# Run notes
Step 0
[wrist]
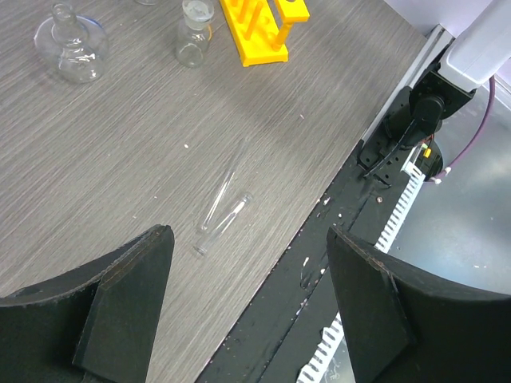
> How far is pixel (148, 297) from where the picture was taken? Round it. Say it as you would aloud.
eleven centimetres
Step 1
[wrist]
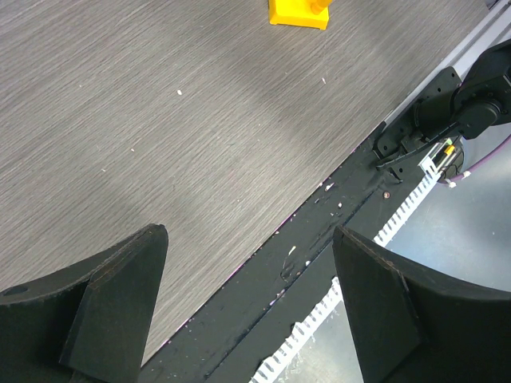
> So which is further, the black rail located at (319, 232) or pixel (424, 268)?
the black rail located at (319, 232)
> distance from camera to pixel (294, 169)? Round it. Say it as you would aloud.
thirty-eight centimetres
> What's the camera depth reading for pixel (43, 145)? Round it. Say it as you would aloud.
twenty-nine centimetres
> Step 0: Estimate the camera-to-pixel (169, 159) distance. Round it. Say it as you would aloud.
forty-one centimetres
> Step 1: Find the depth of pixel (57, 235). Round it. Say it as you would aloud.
thirty centimetres
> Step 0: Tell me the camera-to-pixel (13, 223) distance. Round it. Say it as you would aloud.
thirty-four centimetres
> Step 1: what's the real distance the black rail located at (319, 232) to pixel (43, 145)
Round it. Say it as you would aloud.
thirty-one centimetres
